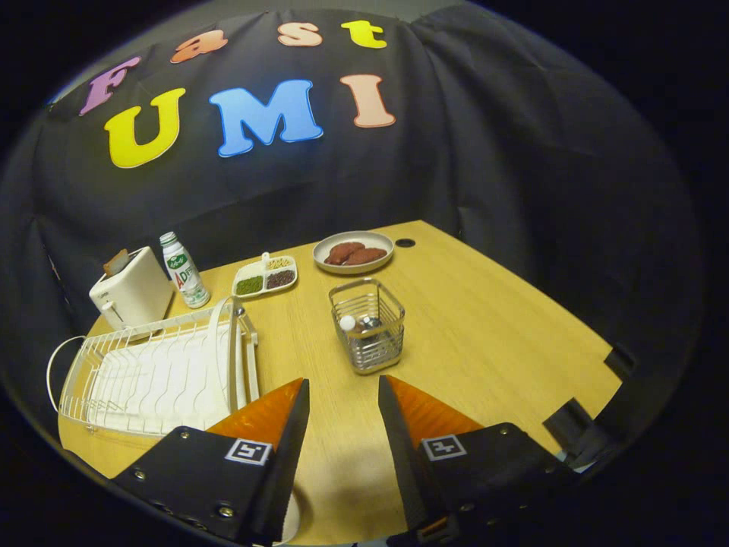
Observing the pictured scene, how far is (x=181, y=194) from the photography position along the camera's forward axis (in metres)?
0.573

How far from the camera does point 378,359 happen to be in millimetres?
280

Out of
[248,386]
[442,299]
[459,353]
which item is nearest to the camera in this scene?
[248,386]

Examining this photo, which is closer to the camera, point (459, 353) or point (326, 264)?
point (459, 353)

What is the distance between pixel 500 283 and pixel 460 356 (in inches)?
9.28

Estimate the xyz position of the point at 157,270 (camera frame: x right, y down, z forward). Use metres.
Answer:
(-0.493, -0.014, 0.445)

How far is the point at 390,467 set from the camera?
16.6cm

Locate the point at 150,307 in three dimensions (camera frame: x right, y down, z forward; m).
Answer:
(-0.434, 0.074, 0.364)

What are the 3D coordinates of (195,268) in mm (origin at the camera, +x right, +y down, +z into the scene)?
(-365, -16, 451)

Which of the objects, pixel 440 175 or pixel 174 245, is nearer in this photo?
pixel 174 245

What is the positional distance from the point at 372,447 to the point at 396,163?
37.34 inches

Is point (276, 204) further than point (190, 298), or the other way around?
point (276, 204)

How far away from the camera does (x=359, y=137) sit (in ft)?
2.479

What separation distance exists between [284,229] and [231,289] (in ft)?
1.111

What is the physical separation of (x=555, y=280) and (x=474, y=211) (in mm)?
432

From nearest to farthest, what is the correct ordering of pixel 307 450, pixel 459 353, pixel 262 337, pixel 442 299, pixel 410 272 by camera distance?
pixel 307 450
pixel 459 353
pixel 262 337
pixel 442 299
pixel 410 272

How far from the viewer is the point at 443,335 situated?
346mm

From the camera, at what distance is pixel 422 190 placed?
0.937m

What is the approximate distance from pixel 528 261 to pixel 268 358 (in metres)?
0.868

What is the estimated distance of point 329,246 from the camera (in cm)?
63.4

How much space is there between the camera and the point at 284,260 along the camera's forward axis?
0.595 m

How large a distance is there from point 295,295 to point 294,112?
678 millimetres

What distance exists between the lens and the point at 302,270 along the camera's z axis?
0.579 metres
